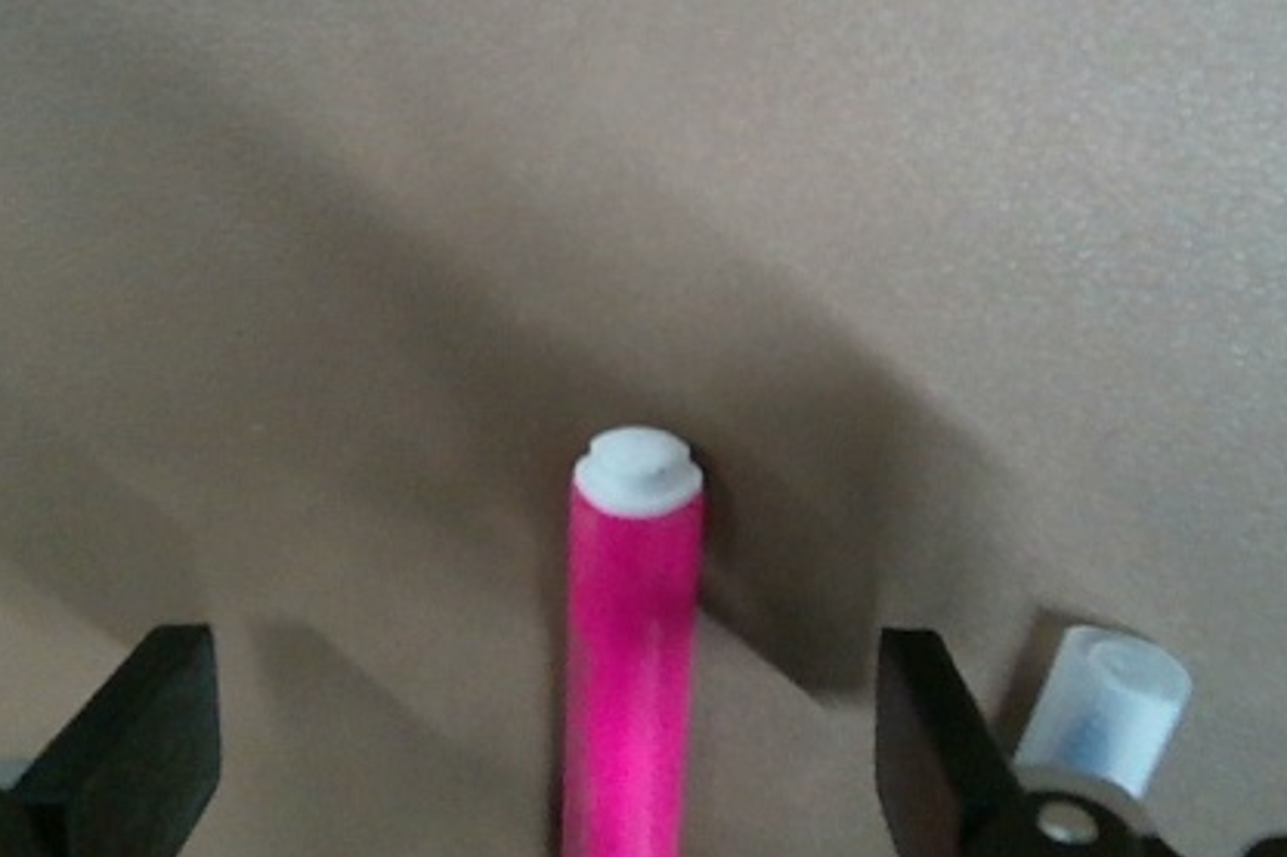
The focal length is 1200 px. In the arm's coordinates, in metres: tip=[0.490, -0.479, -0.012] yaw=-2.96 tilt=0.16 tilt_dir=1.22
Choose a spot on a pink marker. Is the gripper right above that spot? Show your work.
Pink marker: at (632, 744)
Where the gripper would land: (548, 710)
Gap right in the picture ~ 0.012 m
Gap up in the picture ~ 0.006 m, ignoring height (the point only appears below the landing spot because of the viewpoint)
Picture right, in the arm's axes = (cos(yaw), sin(yaw)) = (cos(-2.96), sin(-2.96)) = (-0.984, -0.181)
Picture up, in the arm's axes = (-sin(yaw), cos(yaw)) = (0.181, -0.984)
Move = gap right * picture right + gap up * picture up = 0.012 * (-0.984, -0.181) + 0.006 * (0.181, -0.984) = (-0.011, -0.008) m
Goal = tip + move = (0.490, -0.479) + (-0.011, -0.008) = (0.479, -0.487) m
Length of the move = sqrt((-0.011)**2 + (-0.008)**2) = 0.014 m
Lined up (within 0.02 m)? 0.014 < 0.02, so yes
